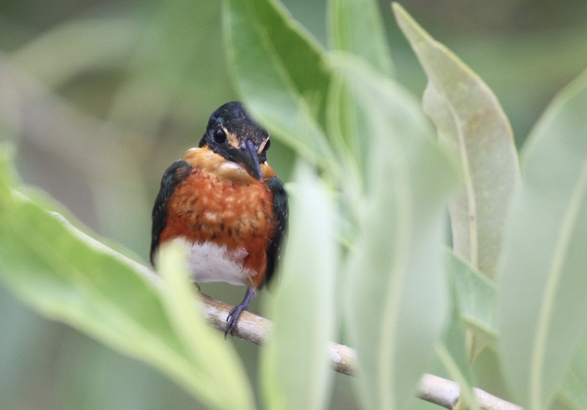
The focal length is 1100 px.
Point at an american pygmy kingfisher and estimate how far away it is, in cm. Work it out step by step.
Pixel: (225, 205)
Endpoints: (223, 105), (226, 332)
Apparent size = √((226 - 223)² + (332 - 105)²) = 227 px
Physical size ≈ 8.8 cm
Distance = focal length × physical size / apparent size = 1100 × 8.8 / 227 = 42.6 cm
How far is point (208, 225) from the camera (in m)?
0.422
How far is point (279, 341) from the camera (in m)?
0.232
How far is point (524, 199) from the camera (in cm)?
22.8
